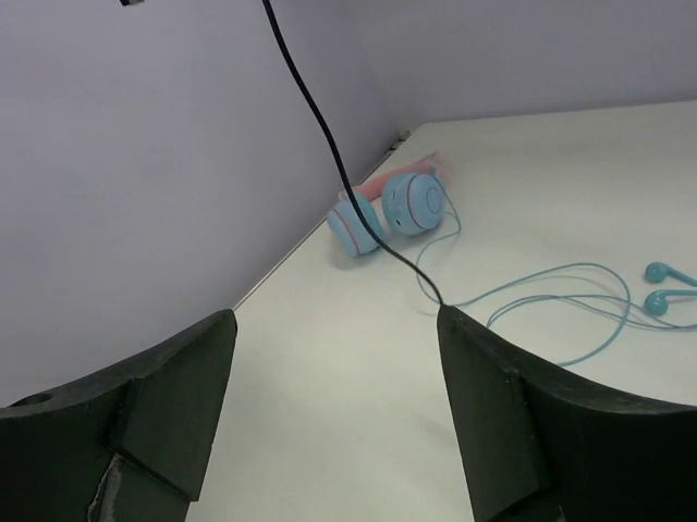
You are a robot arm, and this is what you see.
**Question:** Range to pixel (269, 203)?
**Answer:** 715 mm

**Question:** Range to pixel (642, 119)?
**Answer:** 530 mm

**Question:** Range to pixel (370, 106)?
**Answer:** 822 mm

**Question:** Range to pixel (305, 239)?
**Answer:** 707 mm

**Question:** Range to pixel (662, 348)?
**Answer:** 316 mm

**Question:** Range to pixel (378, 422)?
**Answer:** 379 mm

